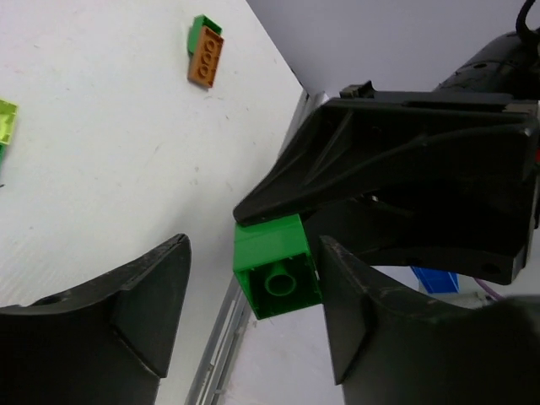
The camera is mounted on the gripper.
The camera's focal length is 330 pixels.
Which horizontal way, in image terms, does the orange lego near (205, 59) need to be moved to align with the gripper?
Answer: Right
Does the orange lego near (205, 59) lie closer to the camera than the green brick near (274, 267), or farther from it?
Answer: Farther
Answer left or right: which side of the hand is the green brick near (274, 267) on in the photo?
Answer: Right
